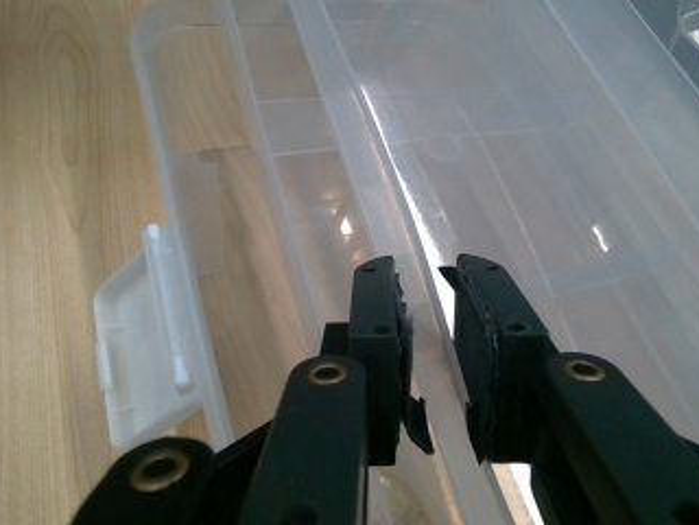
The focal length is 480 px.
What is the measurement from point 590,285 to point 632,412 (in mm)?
170

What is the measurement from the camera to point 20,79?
0.33m

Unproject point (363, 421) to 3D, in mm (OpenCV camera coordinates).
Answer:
(2, 20, 60)

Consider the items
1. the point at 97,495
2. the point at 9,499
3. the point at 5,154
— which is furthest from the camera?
the point at 5,154

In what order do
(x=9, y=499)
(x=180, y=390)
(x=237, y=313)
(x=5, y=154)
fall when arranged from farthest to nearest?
1. (x=5, y=154)
2. (x=237, y=313)
3. (x=9, y=499)
4. (x=180, y=390)

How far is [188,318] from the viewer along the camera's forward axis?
160mm

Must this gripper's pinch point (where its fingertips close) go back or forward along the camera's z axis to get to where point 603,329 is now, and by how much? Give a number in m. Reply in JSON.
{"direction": "forward", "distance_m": 0.092}

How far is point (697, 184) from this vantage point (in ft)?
0.75

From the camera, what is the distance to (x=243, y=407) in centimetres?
24.6

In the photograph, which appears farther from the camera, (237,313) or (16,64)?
(16,64)

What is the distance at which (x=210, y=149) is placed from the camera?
32.5 cm

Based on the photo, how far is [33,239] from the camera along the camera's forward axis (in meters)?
0.27

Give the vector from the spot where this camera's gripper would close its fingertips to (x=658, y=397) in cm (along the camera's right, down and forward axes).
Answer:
(11.5, 5.1, 8.2)

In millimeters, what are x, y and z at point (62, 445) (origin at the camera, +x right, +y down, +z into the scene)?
(-130, 83, 225)

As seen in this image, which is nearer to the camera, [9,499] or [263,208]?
[9,499]

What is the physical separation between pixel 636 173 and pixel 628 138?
20 mm

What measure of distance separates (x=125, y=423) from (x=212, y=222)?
0.14 meters

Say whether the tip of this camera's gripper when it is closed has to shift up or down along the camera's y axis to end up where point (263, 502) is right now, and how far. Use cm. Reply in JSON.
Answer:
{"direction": "down", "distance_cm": 1.8}

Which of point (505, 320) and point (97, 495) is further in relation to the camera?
point (505, 320)

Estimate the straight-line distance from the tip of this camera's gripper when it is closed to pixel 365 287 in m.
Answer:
0.02

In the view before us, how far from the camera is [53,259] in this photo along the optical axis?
268mm

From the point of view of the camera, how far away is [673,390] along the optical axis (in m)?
0.20

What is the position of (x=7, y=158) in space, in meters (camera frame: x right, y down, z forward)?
(-0.201, -0.061, 0.295)

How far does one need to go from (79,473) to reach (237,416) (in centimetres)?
7.0

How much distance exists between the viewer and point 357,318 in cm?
8.2

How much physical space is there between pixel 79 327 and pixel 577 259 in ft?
0.82

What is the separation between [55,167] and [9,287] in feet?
0.27
